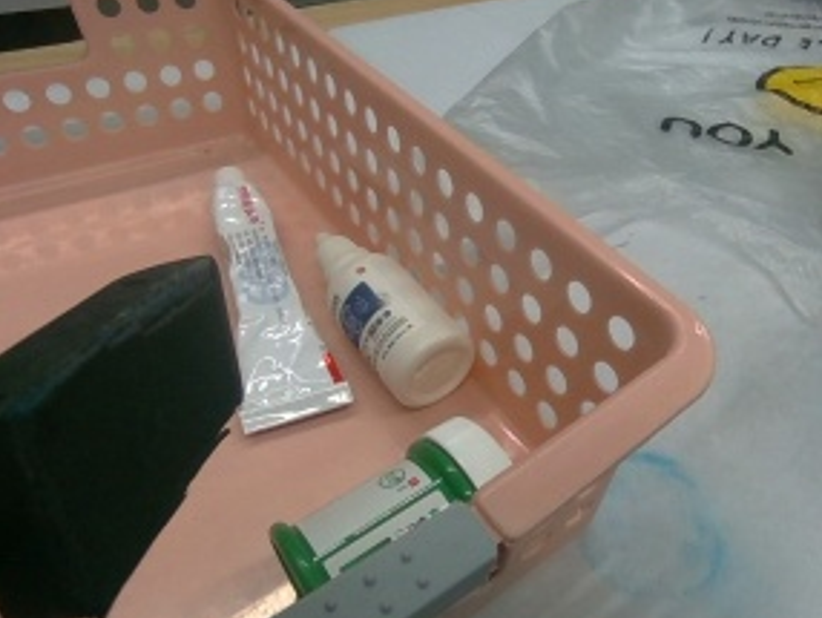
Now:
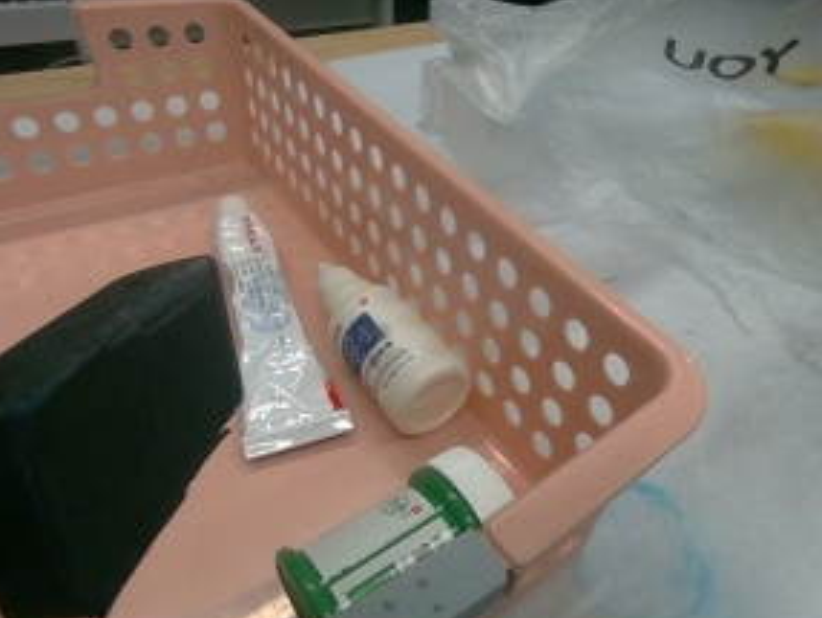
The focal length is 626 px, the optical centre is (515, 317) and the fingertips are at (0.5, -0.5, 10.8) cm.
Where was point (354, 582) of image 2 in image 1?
[349, 556]
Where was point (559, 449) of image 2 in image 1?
[563, 418]
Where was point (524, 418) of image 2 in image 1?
[528, 386]
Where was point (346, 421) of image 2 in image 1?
[346, 394]
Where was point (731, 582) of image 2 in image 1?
[745, 554]
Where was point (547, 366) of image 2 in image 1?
[550, 332]
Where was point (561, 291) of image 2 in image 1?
[562, 252]
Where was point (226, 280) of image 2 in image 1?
[222, 254]
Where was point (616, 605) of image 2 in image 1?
[625, 578]
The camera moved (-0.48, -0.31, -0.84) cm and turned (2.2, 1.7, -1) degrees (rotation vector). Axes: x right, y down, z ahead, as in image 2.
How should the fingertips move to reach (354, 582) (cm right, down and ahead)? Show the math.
In image 1: (349, 556)
Lens distortion: small
With the camera's turn undone = (349, 556) rotated by (-2.2, -1.7, 1) degrees = (322, 583)
Shift in x = 322 - 354 = -32 px
Pixels from centre = 322 - 515 = -193 px
Depth = (focal length · move right - pixels from centre · move ahead) / shift = (626 · (-0.48) - (-193) · (-0.84)) / (-32) = (-300.48 - 162.12) / (-32) = -462.6 / (-32) = 14.5 cm
Right of the camera = (x - centre x) · depth / focal length = (354 - 515) · 14.5 / 626 = -3.7 cm
Down from the camera = (y - centre y) · depth / focal length = (582 - 317) · 14.5 / 626 = 6.1 cm
Offset = (right, down, depth) - fingertips = (-3.7, 6.1, 14.5) - (0.5, -0.5, 10.8) = (-4.2, 6.6, 3.7) cm
Would closing now pinch that exact spot? no
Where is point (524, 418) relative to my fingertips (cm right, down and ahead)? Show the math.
In image 1: (528, 386)
Lens distortion: small
With the camera's turn undone = (528, 386) rotated by (-2.2, -1.7, 1) degrees = (508, 410)
Shift in x = 508 - 524 = -16 px
Pixels from centre = 508 - 515 = -7 px
Depth = (focal length · move right - pixels from centre · move ahead) / shift = (626 · (-0.48) - (-7) · (-0.84)) / (-16) = (-300.48 - 5.88) / (-16) = -306.36 / (-16) = 19.1 cm
Right of the camera = (x - centre x) · depth / focal length = (524 - 515) · 19.1 / 626 = 0.3 cm
Down from the camera = (y - centre y) · depth / focal length = (418 - 317) · 19.1 / 626 = 3.1 cm
Offset = (right, down, depth) - fingertips = (0.3, 3.1, 19.1) - (0.5, -0.5, 10.8) = (-0.2, 3.6, 8.3) cm
Would closing now pinch that exact spot? no
